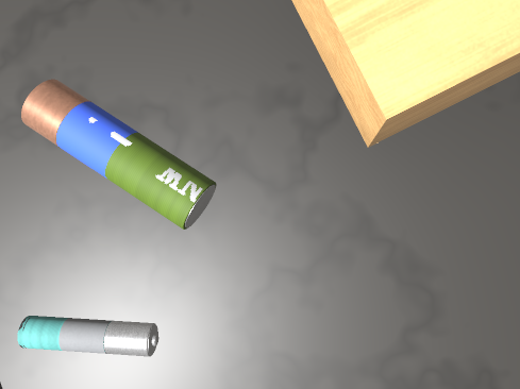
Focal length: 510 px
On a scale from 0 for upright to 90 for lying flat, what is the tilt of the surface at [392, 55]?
Around 90°.
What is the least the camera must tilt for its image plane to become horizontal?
Around 8°.
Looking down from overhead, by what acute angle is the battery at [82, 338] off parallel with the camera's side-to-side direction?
Around 2°.
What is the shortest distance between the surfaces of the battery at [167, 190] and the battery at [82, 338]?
Around 1.3 inches.
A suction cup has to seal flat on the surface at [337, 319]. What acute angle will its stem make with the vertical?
Around 0°.
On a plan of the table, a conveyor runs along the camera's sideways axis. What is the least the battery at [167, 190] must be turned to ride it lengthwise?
Around 33°.
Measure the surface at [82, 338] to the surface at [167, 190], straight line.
Around 2.2 inches.
